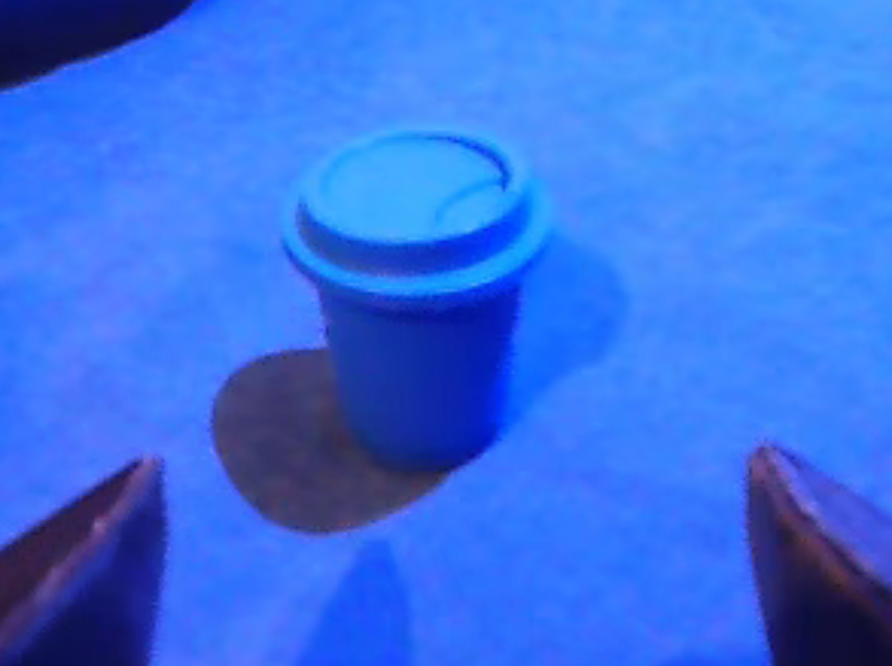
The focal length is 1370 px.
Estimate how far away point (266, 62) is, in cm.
28.2
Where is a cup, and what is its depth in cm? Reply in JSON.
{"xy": [418, 226], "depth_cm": 17.5}
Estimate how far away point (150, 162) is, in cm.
25.3
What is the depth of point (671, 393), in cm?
20.5
